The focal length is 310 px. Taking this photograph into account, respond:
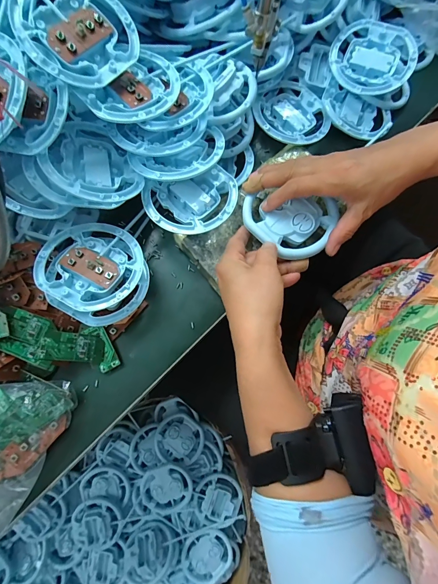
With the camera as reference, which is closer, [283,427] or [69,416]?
[283,427]

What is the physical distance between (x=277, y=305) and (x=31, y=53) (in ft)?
0.992

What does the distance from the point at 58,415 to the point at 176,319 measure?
15.3cm

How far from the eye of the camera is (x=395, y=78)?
383mm

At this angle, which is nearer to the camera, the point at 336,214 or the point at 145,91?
the point at 145,91

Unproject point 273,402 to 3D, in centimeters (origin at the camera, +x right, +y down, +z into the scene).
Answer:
(4.3, 8.6, 24.5)

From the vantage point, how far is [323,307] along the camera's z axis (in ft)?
1.319

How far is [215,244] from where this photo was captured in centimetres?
35.5

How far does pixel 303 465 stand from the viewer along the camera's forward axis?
0.236 meters

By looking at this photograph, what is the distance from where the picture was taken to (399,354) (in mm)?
194

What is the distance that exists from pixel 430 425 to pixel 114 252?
0.307m

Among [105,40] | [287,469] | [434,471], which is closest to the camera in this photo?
[434,471]

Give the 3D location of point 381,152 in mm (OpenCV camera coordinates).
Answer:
(157, -135, 290)

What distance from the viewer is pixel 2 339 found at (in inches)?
12.13

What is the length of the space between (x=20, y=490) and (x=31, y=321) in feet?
0.554

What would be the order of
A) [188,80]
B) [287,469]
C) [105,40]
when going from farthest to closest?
[188,80], [105,40], [287,469]

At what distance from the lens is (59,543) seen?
678 mm

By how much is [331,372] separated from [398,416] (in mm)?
159

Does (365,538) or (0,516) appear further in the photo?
(0,516)

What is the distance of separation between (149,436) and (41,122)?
63.3cm

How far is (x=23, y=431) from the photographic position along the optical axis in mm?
309

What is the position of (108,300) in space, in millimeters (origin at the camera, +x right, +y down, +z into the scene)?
(-110, 8, 304)

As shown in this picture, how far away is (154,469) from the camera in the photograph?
66.0 centimetres
